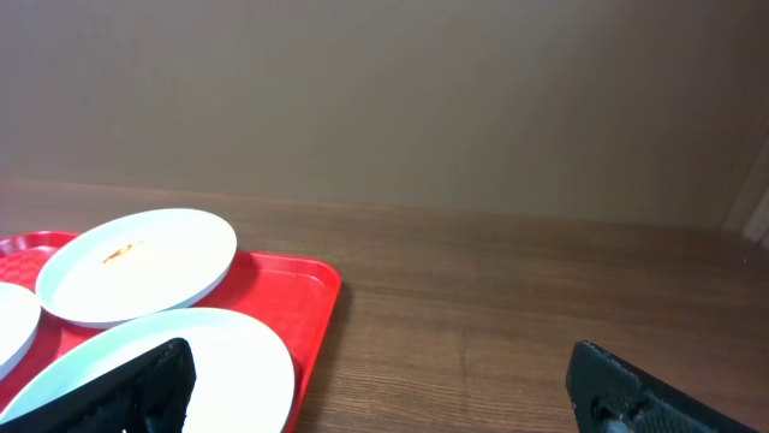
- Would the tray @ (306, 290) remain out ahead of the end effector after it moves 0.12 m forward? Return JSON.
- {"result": true}
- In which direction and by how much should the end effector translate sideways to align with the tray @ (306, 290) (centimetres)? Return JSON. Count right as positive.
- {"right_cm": -7.9}
